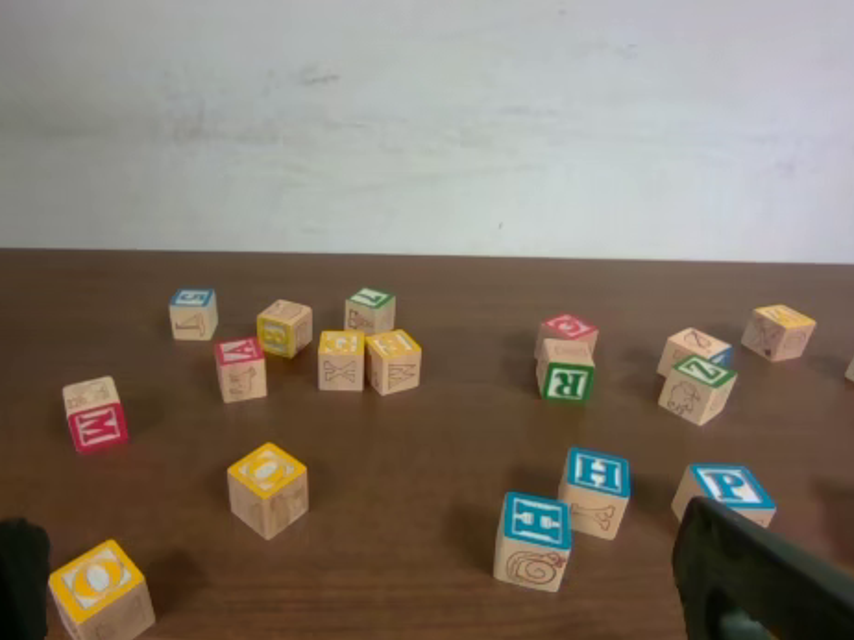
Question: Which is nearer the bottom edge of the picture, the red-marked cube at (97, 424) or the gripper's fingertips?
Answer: the gripper's fingertips

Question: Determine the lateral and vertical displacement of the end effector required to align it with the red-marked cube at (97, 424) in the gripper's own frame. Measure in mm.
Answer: left: 147 mm and down: 134 mm

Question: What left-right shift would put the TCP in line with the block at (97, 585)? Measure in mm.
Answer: left: 101 mm

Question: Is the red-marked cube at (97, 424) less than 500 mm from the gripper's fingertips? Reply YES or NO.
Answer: YES

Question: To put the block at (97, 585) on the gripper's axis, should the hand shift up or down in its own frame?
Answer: down

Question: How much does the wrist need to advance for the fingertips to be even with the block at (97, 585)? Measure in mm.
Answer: approximately 105 mm

